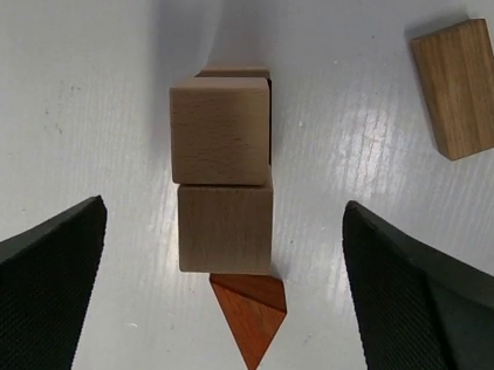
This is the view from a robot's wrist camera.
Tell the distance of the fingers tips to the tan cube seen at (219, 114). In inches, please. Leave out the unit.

1.5

